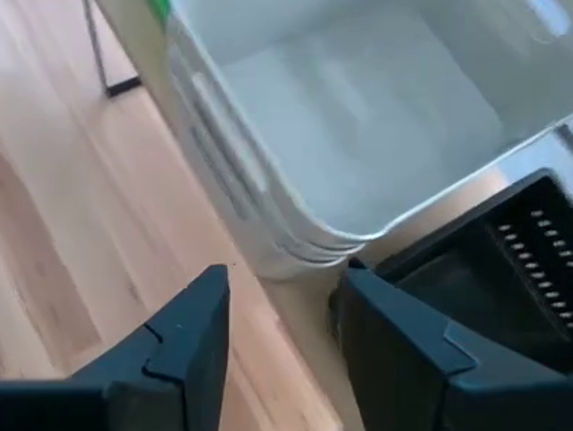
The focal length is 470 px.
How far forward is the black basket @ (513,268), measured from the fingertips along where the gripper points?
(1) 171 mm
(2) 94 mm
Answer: (1)
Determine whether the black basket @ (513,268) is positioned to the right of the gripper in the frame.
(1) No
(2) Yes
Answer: (2)
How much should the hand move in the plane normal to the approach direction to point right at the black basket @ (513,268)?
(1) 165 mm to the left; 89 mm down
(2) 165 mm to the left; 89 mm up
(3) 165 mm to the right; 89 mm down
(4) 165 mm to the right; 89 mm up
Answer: (3)
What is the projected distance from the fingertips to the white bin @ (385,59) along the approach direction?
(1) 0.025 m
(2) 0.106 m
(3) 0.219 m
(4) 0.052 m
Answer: (3)
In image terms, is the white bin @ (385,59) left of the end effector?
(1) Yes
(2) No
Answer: (2)
